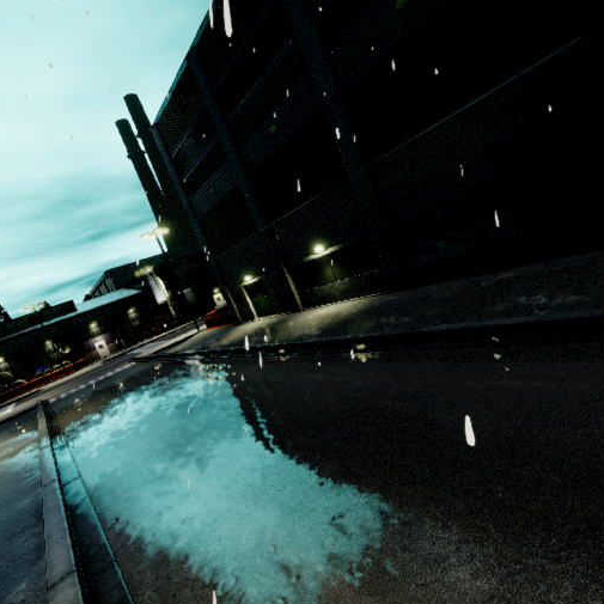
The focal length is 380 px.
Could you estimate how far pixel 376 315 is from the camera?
45.0 feet

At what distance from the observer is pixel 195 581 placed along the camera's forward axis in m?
4.33

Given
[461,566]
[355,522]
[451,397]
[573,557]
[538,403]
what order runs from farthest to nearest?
[451,397] > [538,403] > [355,522] > [461,566] > [573,557]

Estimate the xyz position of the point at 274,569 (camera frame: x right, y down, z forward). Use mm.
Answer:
(-273, 2805, 3996)

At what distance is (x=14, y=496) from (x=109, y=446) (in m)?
2.59

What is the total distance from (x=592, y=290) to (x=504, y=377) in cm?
390

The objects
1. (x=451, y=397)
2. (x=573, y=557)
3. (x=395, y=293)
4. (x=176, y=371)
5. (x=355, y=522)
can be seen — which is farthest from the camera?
(x=176, y=371)

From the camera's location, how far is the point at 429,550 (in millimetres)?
3412

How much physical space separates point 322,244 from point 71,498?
1385 centimetres

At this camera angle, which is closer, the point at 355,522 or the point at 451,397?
the point at 355,522

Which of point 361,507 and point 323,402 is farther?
point 323,402

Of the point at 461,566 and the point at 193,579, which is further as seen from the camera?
the point at 193,579

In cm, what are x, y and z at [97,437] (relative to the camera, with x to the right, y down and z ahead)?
(-664, 444, 1288)

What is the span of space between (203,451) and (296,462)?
280 centimetres

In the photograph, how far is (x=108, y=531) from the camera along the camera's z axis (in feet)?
20.7

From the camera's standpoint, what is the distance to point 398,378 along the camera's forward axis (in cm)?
745

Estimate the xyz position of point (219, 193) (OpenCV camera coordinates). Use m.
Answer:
(-5.06, -6.77, 24.29)

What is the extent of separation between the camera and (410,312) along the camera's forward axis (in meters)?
12.1

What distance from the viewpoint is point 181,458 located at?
8.06 metres

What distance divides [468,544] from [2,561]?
8311mm

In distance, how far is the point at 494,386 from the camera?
5666 mm

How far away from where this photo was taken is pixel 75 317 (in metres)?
61.1

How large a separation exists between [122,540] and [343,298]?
570 inches
